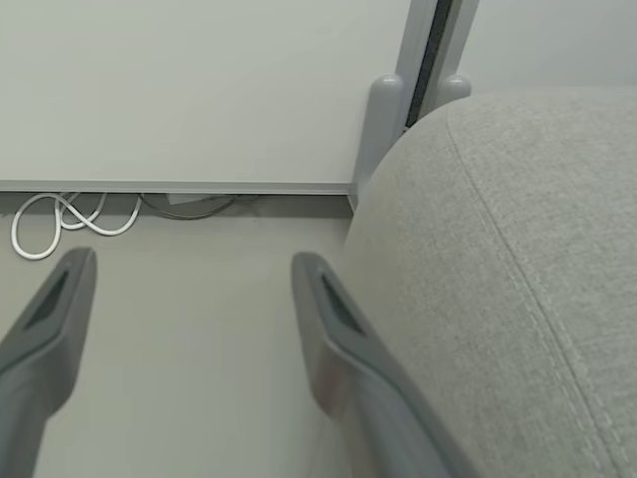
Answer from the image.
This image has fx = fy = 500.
Am I right that the point at (260, 4) is closer to the camera than the point at (599, 194), or not? -> Nope
Measure the point at (429, 365) to the point at (391, 407), straight line. No need to be exact. -> 20 centimeters
Find the depth of the point at (429, 365). No need to be exact. -> 27 centimeters
What is the distance between the camera and the point at (391, 407)? No need to be exact. -> 7 centimeters
Could you estimate how far the point at (62, 311) is from the camera? No need to be exact. -> 8 centimeters
What is the distance between the camera and the point at (583, 171)? No need to be exact. -> 29 centimeters
Estimate how far from the lens the point at (205, 99) is. No need to be exact. -> 64 centimeters
